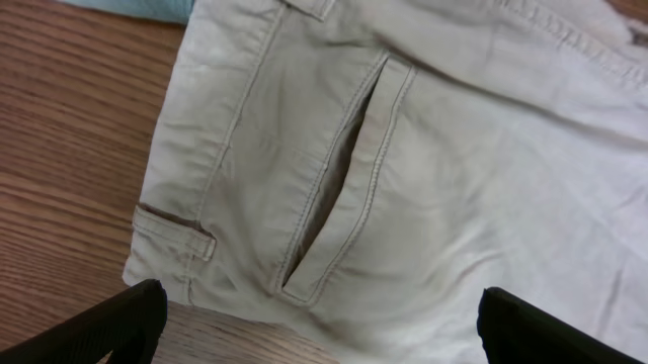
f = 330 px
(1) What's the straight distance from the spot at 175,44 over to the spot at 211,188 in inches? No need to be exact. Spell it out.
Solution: four inches
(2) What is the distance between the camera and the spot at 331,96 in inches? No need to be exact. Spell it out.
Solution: eight inches
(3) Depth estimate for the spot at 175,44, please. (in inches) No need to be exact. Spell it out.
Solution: eight inches
